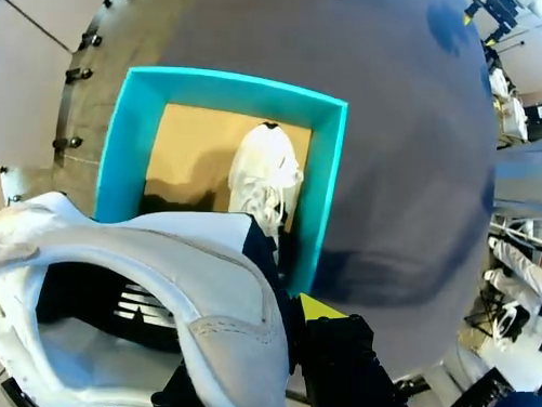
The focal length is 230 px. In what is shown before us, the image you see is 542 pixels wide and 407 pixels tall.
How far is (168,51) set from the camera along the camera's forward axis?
361 millimetres

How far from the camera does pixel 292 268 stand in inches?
13.70

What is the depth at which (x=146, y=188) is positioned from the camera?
0.371 meters

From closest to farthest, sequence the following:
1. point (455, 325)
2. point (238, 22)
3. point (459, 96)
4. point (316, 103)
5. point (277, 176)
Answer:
point (316, 103) < point (277, 176) < point (238, 22) < point (459, 96) < point (455, 325)

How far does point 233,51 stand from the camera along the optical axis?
0.375 m

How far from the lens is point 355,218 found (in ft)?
1.382

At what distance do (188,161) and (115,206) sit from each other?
0.149 meters

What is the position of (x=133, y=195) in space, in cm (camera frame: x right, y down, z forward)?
(-23.2, -1.5, 33.7)

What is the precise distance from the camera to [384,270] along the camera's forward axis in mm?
437

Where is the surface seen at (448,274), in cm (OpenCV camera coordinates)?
(48.2, 19.2, 46.3)

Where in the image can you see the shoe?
(121, 240)

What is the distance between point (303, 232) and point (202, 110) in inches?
10.65

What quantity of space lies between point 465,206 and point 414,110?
298 millimetres

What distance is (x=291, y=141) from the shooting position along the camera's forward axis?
1.284 ft

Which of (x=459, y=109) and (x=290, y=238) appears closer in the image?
(x=290, y=238)

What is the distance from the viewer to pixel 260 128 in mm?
330

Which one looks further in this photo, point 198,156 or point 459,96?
point 459,96

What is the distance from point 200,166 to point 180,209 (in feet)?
0.274
